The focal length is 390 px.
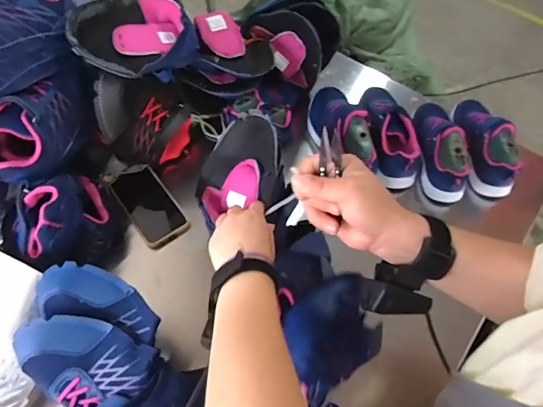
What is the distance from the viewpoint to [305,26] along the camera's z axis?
2.278 feet

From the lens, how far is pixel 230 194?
1.780 ft

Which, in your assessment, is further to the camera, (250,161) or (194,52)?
(194,52)

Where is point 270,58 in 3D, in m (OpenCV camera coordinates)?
(-0.002, -0.266, 0.717)

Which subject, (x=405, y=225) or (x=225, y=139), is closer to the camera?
(x=405, y=225)

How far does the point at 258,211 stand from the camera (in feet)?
1.49

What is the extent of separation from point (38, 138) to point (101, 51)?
0.535ft

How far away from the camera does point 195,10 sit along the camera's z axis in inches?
94.28

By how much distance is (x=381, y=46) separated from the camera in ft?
4.74

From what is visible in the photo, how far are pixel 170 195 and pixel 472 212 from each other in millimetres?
566

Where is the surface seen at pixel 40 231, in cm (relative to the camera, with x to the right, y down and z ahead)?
(-30.4, 3.7, 51.2)

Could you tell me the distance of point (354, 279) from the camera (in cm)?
46.1

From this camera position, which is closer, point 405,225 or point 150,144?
point 405,225

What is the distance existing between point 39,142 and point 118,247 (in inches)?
7.67

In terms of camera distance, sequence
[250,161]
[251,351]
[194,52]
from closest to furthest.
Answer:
1. [251,351]
2. [250,161]
3. [194,52]

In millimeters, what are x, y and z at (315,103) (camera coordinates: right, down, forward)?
(88, -198, 772)

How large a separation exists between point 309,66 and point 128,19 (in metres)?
0.34

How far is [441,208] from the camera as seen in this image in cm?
70.6

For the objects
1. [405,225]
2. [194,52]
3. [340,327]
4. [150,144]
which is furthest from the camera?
[150,144]

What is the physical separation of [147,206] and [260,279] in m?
0.62

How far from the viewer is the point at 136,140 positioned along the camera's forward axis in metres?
0.67

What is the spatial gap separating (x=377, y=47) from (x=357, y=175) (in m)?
1.28

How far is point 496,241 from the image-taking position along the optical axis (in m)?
0.37
